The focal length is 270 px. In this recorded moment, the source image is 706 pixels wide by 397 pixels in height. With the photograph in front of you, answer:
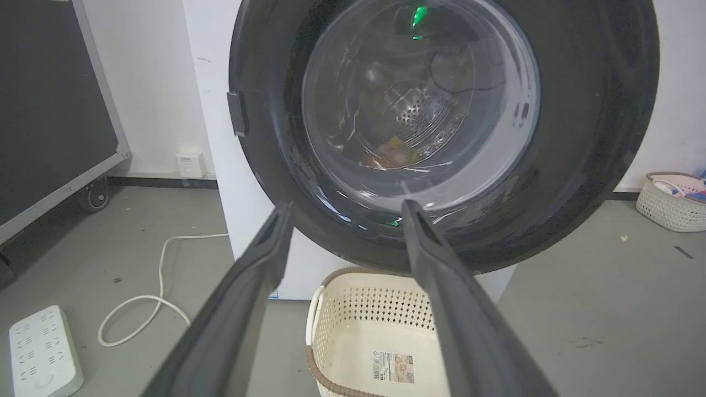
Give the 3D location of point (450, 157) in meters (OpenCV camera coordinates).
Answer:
(0.174, -0.061, 0.476)

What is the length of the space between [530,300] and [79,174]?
4.565 ft

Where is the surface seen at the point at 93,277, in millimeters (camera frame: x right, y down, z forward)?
(-709, 233, 705)

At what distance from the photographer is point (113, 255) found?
780mm

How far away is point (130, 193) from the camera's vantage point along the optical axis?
1072 mm

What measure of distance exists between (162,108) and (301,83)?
83.7cm

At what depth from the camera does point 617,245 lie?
883 mm

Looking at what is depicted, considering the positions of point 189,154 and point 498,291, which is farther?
point 189,154

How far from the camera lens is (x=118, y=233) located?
0.866 m

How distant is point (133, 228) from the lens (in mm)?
888

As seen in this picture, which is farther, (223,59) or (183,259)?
(183,259)

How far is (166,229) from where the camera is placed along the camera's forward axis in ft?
2.924

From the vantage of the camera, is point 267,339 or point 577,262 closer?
point 267,339

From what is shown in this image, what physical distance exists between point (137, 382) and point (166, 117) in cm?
84.6

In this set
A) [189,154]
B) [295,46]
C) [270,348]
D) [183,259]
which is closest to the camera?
[295,46]

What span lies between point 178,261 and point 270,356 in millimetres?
419

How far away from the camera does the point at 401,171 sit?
0.501 metres

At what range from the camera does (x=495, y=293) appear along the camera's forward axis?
2.062ft

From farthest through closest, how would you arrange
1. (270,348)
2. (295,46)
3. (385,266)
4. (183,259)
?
(183,259) → (270,348) → (385,266) → (295,46)

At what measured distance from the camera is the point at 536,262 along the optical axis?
81.2cm

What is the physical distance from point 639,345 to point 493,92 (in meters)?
0.705

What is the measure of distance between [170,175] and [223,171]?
829 millimetres

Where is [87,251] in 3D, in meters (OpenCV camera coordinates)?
(-0.812, 0.181, 0.789)
